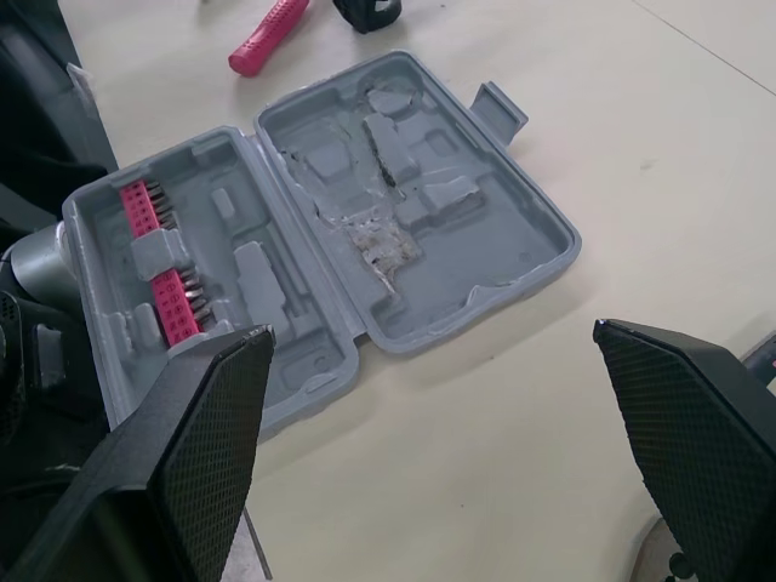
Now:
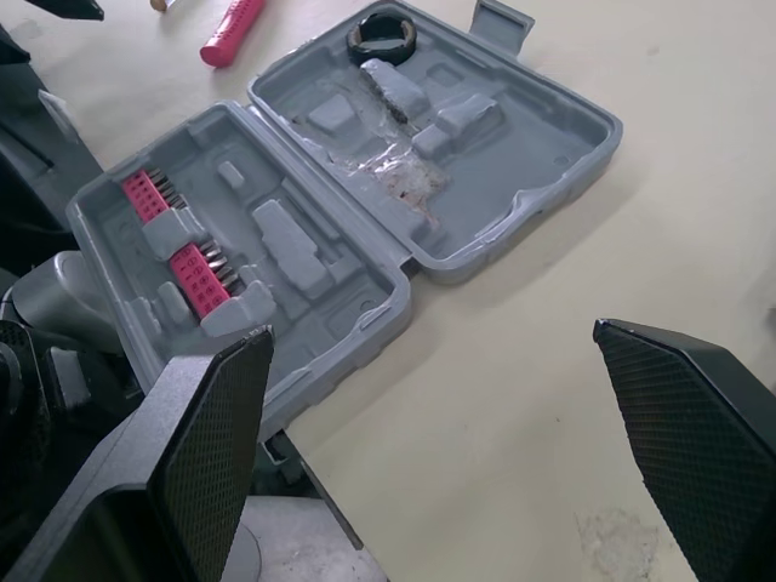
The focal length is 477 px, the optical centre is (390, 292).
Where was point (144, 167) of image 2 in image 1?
[144, 179]
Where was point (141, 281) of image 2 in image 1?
[123, 292]
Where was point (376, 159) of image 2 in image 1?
[360, 216]
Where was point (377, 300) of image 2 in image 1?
[330, 359]
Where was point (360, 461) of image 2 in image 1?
[285, 507]
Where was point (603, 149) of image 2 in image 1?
[558, 263]
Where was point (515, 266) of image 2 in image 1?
[460, 352]
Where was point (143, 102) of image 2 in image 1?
[156, 99]
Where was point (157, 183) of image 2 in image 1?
[152, 197]
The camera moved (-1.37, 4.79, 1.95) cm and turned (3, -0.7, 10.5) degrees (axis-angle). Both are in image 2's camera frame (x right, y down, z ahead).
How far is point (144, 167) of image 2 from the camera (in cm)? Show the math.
Same point in image 1: (144, 179)
Lens distortion: small
With the camera's turn undone = (144, 179) rotated by (-3, 0.7, -10.5) degrees = (139, 251)
Disparity in y = 251 − 167 = 84 px
Pixels from centre = 251 − 292 = -41 px
Depth = (focal length × move down − pixels from centre × move ahead) ÷ disparity = (477 × 4.79 − (-41) × 1.95) ÷ 84 = (2284.83 − (-79.95)) ÷ 84 = 2364.78 ÷ 84 = 28.2 cm
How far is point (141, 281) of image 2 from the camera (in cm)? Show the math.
Same point in image 1: (123, 292)
Lens distortion: small
With the camera's turn undone = (123, 292) rotated by (-3, 0.7, -10.5) degrees = (136, 365)
Disparity in y = 365 − 281 = 84 px
Pixels from centre = 365 − 292 = 73 px
Depth = (focal length × move down − pixels from centre × move ahead) ÷ disparity = (477 × 4.79 − 73 × 1.95) ÷ 84 = (2284.83 − 142.35) ÷ 84 = 2142.48 ÷ 84 = 25.5 cm
